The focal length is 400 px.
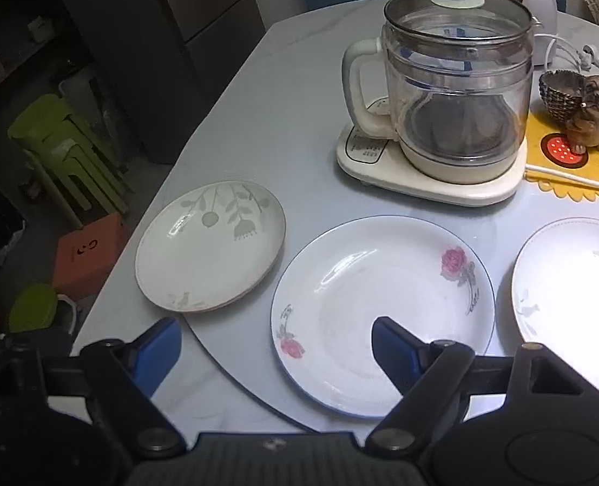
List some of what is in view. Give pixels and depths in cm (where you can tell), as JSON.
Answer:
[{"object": "leaf-pattern plate", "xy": [210, 247], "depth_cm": 48.2}, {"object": "grey turntable", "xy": [302, 120], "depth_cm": 61.1}, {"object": "rose-pattern plate", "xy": [381, 309]}]

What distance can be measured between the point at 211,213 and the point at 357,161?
0.638ft

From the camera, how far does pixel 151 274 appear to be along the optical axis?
17.53 inches

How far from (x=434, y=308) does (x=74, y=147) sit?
62.19 inches

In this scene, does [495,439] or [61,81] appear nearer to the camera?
[495,439]

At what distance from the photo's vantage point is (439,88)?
13.02 inches

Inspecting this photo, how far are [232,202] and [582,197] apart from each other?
17.35 inches

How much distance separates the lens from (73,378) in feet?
0.258

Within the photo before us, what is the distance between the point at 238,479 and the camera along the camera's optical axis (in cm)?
4.8

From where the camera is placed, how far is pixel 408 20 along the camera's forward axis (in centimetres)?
31.3

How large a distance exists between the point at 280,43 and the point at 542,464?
0.944 metres

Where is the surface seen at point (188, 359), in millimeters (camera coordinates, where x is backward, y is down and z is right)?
(-419, 130, -121)

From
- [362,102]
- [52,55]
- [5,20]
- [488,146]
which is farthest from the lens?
[52,55]

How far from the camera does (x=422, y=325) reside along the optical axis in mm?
337

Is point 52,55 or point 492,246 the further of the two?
point 52,55

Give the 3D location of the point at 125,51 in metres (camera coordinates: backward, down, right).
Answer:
(-1.408, -0.789, -0.711)

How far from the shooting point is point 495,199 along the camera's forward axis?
0.393 meters

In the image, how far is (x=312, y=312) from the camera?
367 mm
